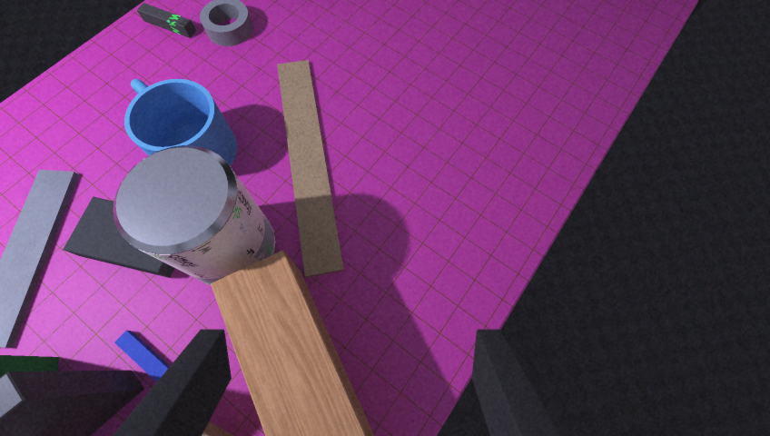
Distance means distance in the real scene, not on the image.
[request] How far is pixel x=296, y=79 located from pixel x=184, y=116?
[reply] 11.5 centimeters
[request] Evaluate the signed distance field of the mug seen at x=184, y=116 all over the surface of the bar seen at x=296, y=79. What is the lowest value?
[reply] 4.9 centimeters
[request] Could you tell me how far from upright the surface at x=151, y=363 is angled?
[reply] 90°
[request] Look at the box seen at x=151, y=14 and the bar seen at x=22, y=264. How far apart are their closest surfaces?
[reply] 18.4 centimeters
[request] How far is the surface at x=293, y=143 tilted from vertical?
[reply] 90°
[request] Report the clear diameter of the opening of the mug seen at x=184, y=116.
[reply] 6.4 centimeters
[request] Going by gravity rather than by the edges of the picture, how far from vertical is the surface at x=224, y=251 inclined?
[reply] 0°
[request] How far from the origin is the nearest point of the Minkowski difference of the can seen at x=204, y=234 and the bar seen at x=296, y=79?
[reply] 2.1 centimeters
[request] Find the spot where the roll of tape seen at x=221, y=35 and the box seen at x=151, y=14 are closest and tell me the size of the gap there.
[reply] 1.1 centimeters
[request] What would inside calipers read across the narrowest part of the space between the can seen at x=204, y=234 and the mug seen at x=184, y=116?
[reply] 3.5 centimeters
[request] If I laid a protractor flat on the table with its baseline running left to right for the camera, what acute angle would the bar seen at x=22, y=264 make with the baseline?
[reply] 87°
